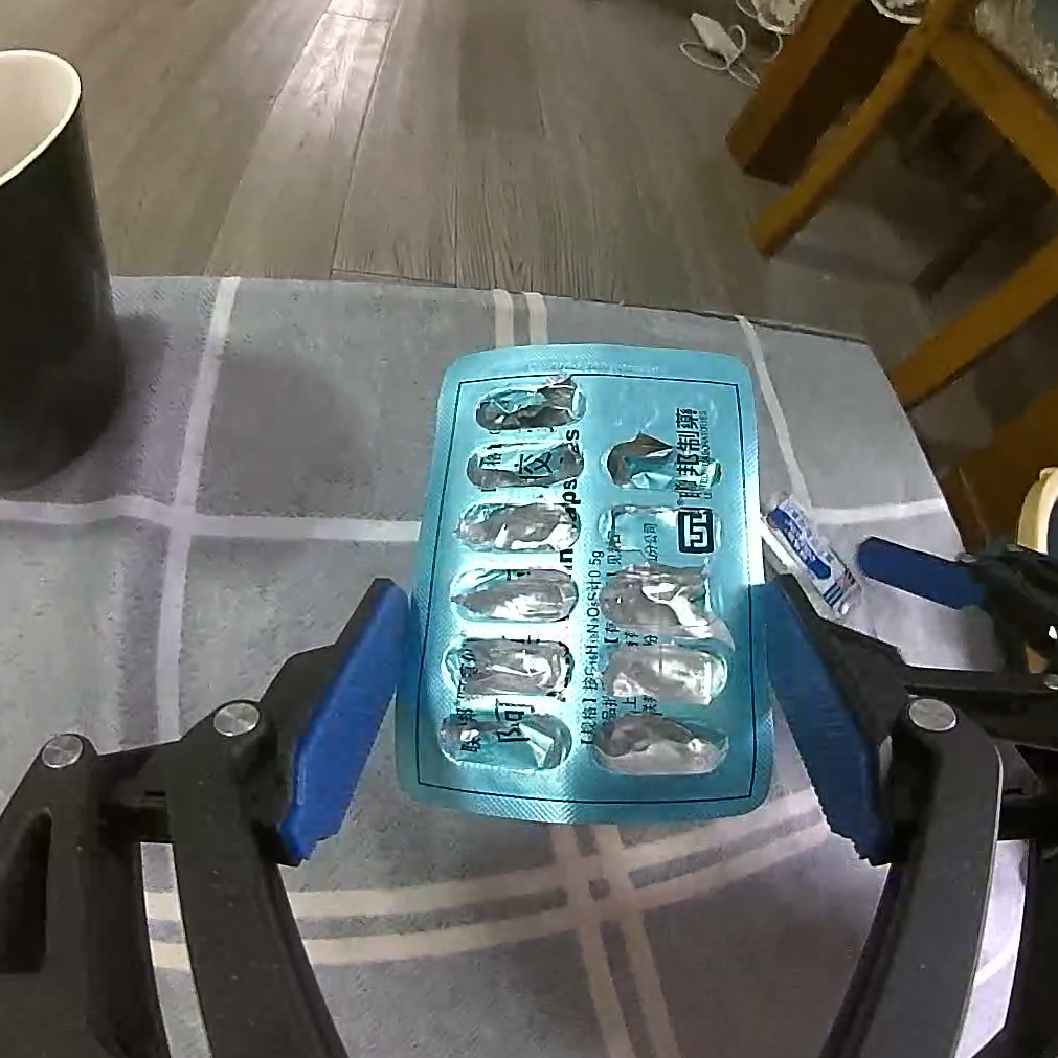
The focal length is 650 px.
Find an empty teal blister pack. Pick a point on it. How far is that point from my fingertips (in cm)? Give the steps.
Where the fingertips would meet: pixel (584, 602), depth ≈ 13.1 cm
Empty teal blister pack: pixel (583, 576), depth ≈ 11.5 cm
Ahead = object depth - fingertip depth = 11.5 - 13.1 = -1.6 cm
Right of the fingertips ≈ 0.0 cm
Down from the fingertips ≈ -0.9 cm
Straight-line distance = √(ahead² + right² + down²) = √((-1.6)² + 0.0² + (-0.9)²) = 1.8 cm
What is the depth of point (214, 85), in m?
0.632
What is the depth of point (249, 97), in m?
0.639
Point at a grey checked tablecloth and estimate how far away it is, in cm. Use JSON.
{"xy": [70, 586], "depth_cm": 14.5}
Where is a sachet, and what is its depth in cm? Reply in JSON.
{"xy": [813, 565], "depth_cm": 24.8}
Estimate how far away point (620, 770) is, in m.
0.098
